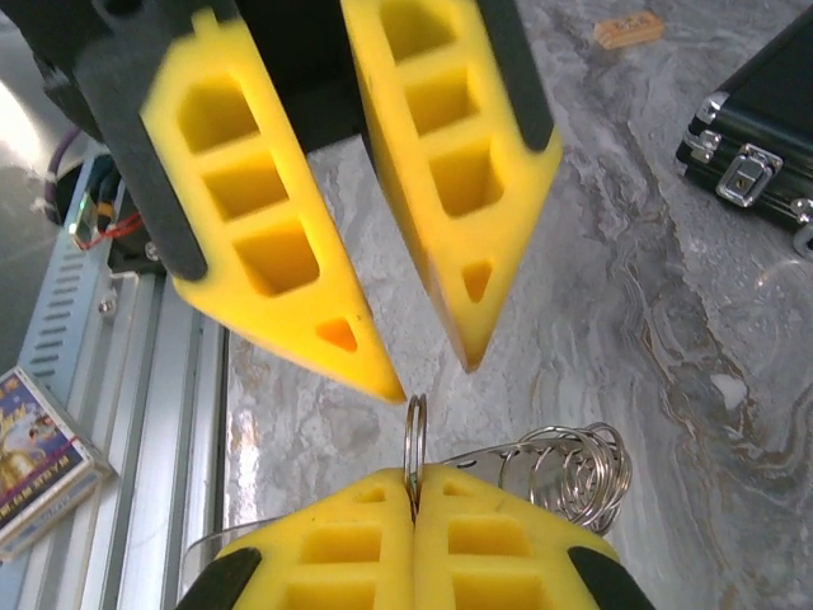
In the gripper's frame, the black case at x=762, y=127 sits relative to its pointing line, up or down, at 0.041 metres up.
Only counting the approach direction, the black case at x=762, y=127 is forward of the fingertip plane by 0.263 metres.
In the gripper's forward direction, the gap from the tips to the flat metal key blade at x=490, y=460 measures 0.128 metres.
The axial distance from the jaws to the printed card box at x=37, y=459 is 0.130 metres.
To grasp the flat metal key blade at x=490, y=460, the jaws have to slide right.
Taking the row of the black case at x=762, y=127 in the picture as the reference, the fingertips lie below it.
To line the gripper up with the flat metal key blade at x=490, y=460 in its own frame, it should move 0.042 metres right and 0.110 metres down.
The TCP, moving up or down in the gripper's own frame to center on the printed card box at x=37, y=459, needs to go 0.111 metres down.
